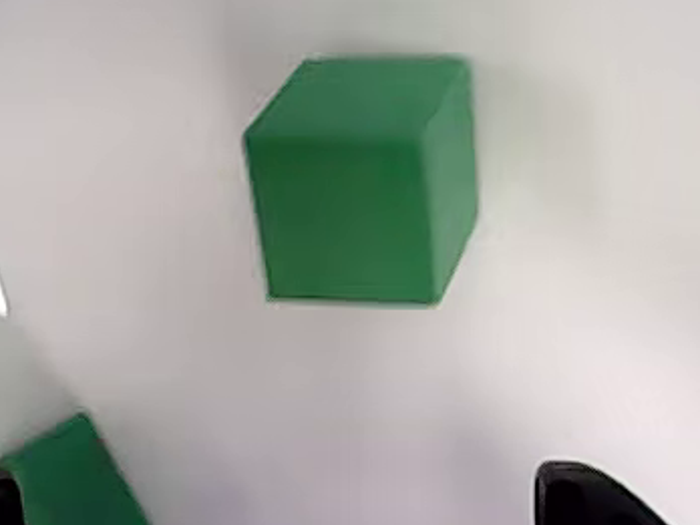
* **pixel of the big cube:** (361,176)
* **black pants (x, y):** not in frame
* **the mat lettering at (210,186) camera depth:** not visible
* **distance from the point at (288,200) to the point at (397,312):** 0.030 m
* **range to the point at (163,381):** 0.156 m
